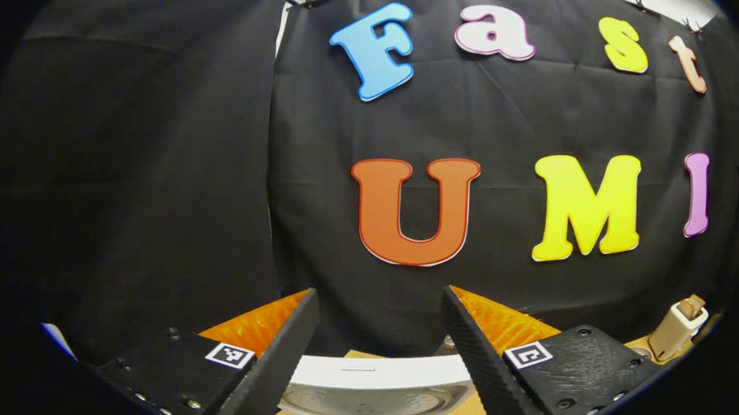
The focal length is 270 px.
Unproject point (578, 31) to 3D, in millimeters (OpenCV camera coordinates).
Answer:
(571, -523, 377)

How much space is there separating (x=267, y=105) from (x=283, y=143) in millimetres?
139

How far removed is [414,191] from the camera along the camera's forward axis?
1.956ft

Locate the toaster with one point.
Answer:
[675, 329]

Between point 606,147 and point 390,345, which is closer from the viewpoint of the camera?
point 606,147

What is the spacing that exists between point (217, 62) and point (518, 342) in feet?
2.603

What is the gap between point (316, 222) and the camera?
0.666 metres

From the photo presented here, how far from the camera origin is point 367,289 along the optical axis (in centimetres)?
62.6

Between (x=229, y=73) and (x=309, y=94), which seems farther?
(x=309, y=94)

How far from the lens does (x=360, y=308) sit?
0.633 meters

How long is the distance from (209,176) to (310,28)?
618 millimetres

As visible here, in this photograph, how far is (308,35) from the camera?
2.155 ft

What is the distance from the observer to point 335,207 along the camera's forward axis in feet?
2.152

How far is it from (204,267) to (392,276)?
1.507 ft

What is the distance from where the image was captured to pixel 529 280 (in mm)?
504

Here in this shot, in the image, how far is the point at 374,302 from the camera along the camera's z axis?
621 millimetres

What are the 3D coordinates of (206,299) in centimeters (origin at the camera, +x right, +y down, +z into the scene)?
(-40.7, 27.7, 53.0)
